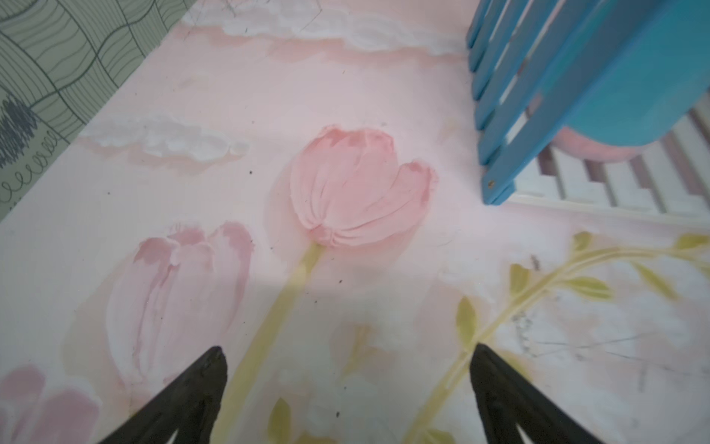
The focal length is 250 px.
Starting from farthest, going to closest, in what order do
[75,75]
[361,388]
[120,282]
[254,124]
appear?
[75,75] > [254,124] > [120,282] > [361,388]

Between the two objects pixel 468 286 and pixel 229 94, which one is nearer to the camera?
pixel 468 286

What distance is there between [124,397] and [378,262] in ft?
0.51

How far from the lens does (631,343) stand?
151 millimetres

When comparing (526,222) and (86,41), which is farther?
(86,41)

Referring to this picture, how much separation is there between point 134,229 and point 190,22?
25.9 cm

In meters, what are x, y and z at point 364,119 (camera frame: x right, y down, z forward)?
(0.008, -0.086, 0.224)

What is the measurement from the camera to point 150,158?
0.661 ft

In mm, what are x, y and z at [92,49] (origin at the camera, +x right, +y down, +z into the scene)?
(-282, -174, 259)

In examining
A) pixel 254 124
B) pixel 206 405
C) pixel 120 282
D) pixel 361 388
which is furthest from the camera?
pixel 254 124

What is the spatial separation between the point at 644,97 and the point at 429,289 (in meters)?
0.16

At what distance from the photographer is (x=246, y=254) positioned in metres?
0.17

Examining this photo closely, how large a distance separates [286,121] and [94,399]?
207mm

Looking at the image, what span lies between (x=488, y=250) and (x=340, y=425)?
0.13 metres

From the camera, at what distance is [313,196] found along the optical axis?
188 millimetres

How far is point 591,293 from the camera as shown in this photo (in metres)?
0.16

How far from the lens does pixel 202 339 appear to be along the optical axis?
14.5 cm

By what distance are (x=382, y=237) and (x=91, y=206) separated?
0.21m

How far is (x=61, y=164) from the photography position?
0.647 feet

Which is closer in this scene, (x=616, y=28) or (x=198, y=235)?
(x=616, y=28)

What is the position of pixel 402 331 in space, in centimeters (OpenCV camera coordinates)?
(2.7, 6.0, 14.9)

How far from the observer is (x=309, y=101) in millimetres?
233

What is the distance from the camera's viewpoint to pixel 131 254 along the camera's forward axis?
0.543ft
